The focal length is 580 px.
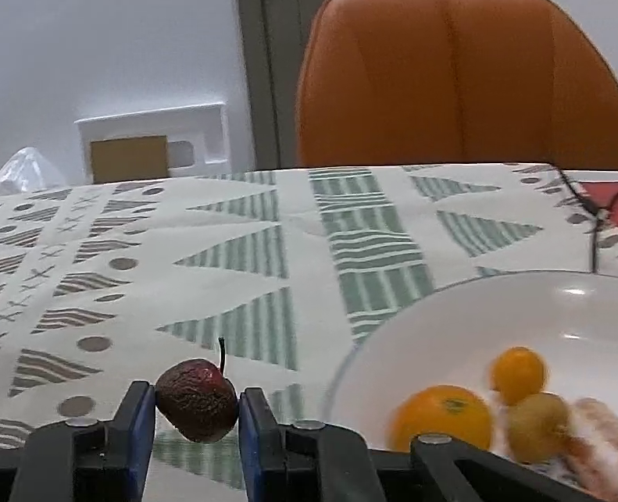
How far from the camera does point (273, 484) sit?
9.3 centimetres

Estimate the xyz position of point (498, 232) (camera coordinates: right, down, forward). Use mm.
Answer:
(134, -13, 398)

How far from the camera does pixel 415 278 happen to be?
1.143 feet

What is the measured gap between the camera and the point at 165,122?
1667mm

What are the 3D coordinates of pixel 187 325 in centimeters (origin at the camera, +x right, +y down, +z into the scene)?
(-6.5, 4.1, 31.2)

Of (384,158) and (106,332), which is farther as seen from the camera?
(384,158)

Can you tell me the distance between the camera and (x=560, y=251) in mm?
368

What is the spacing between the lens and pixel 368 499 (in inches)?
2.92

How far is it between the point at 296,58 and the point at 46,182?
2.669 feet

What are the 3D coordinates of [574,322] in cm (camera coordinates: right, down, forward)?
(12.9, 3.3, 25.9)

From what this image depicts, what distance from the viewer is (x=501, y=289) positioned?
0.267 meters

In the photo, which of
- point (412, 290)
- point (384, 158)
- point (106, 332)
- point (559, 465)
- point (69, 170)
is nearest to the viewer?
point (559, 465)

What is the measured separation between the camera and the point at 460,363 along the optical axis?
24.8 cm

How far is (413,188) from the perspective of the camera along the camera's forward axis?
479mm

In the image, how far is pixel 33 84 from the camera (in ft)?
5.315

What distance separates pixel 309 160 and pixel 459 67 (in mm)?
269

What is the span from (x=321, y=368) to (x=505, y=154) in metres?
0.600

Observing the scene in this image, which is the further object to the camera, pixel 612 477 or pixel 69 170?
pixel 69 170

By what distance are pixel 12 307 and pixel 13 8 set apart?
1.581 meters

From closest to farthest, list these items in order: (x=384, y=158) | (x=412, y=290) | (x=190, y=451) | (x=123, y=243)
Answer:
(x=190, y=451), (x=412, y=290), (x=123, y=243), (x=384, y=158)

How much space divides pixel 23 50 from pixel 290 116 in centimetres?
85.1

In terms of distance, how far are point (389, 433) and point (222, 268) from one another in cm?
19.0
